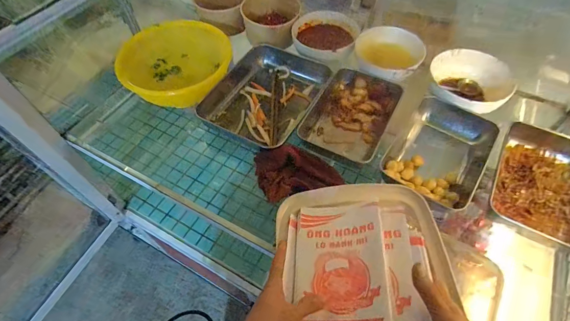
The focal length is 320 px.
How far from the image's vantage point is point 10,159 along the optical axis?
131.3 cm

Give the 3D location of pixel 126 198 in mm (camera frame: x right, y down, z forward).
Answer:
(-439, 104, 878)

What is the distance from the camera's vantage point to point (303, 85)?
703mm

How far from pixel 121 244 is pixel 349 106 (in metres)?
1.093

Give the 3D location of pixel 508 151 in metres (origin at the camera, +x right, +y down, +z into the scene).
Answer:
(0.414, -0.017, 0.585)

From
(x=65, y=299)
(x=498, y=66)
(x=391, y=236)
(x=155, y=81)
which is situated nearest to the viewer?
(x=391, y=236)

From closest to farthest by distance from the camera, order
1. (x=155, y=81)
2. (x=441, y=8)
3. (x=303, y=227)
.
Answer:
(x=303, y=227), (x=155, y=81), (x=441, y=8)

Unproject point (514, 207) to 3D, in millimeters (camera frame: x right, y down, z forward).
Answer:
(378, 78, 522)

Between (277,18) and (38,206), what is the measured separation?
58.16 inches

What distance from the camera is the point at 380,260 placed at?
1.324 ft

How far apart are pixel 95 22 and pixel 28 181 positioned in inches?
45.19

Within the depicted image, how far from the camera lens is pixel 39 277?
1.385 meters

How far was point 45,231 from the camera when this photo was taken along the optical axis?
156.5 centimetres

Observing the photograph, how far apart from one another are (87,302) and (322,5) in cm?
184.4

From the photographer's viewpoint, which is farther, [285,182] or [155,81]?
[155,81]

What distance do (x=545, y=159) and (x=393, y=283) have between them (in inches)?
16.40

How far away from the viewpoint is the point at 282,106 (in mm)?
667

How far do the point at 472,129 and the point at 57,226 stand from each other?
1857 mm

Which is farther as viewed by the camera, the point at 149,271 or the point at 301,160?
the point at 149,271

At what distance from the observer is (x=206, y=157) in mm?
978

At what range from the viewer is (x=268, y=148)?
0.567 metres

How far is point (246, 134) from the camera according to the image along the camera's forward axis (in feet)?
2.071

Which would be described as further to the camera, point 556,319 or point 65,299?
point 65,299
